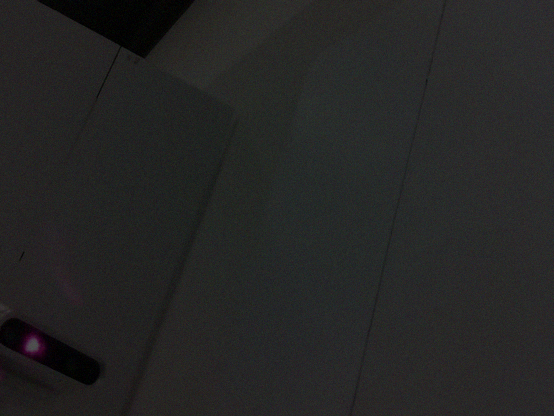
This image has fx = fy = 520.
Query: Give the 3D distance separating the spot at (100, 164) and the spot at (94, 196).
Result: 8 centimetres
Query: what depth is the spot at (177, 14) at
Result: 234 centimetres
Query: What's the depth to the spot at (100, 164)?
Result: 122 centimetres
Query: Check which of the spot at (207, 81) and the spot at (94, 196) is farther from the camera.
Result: the spot at (207, 81)
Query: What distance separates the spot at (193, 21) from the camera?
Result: 208 centimetres
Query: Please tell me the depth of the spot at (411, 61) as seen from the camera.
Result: 80 centimetres
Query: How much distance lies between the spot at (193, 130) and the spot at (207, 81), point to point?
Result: 36 centimetres
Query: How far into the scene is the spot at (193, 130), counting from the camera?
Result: 133 centimetres
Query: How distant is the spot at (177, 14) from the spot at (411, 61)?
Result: 179 centimetres
